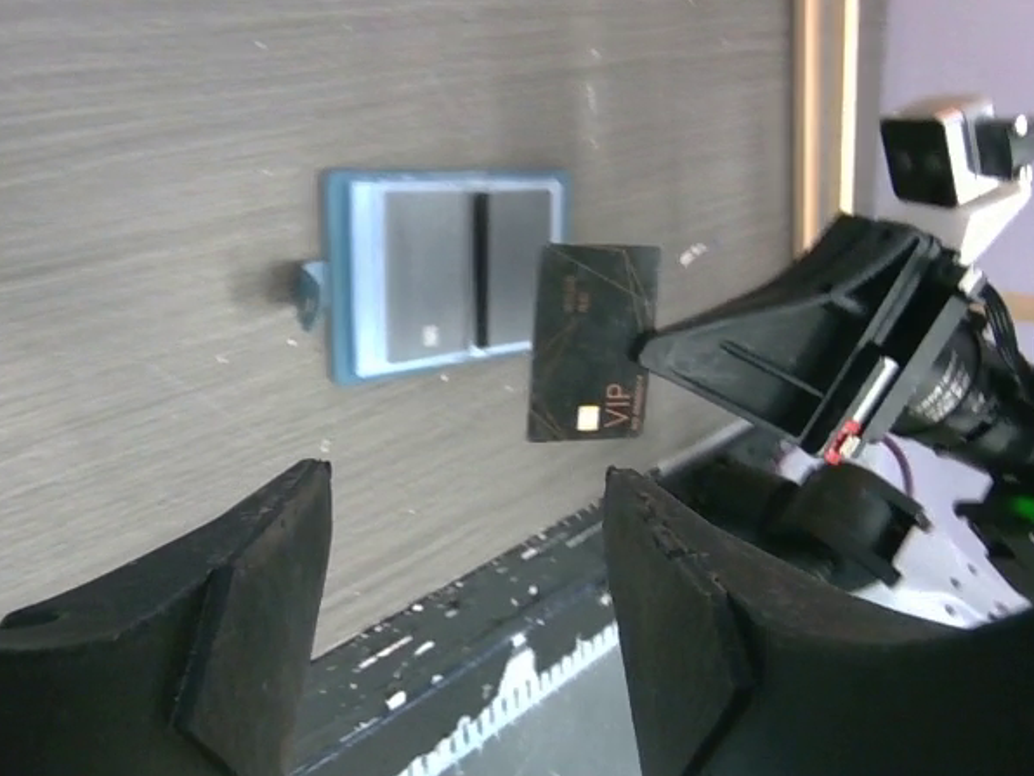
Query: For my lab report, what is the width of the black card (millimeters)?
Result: 42 millimeters
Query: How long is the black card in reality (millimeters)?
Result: 83 millimeters
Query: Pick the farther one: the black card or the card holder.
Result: the card holder
